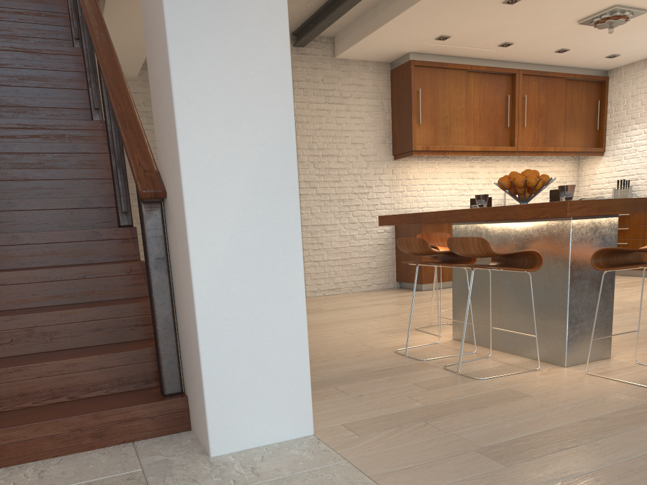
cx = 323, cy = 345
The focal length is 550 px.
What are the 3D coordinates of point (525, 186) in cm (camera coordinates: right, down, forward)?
(122, -96, 332)

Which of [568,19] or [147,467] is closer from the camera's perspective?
[147,467]

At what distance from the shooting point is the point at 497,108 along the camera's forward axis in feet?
23.6

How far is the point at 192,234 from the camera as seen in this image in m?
1.99

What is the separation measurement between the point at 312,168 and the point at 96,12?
355cm

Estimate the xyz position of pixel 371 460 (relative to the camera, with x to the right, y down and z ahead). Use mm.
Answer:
(178, 430, 2059)

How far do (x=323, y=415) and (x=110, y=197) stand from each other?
1914 millimetres

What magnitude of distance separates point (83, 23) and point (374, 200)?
4.04 m

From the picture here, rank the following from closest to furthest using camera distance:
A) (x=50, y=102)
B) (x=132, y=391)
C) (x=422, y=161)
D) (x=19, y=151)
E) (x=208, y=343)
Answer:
(x=208, y=343), (x=132, y=391), (x=19, y=151), (x=50, y=102), (x=422, y=161)

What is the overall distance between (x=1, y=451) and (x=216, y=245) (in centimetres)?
118

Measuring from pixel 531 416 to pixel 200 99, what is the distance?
1846 mm

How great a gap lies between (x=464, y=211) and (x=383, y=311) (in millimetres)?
2416

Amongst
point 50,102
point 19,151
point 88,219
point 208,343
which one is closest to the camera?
point 208,343

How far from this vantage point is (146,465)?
213cm

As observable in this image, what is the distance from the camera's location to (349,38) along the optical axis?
6.17 m

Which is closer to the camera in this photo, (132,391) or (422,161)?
(132,391)

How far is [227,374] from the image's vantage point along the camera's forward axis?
2.13m

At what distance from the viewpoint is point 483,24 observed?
5.69 m

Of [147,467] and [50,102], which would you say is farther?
[50,102]

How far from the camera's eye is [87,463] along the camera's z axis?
2168 millimetres

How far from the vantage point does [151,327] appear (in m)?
2.81

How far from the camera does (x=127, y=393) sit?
8.33 ft

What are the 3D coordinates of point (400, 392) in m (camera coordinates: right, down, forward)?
(0.40, 0.25, 2.86)
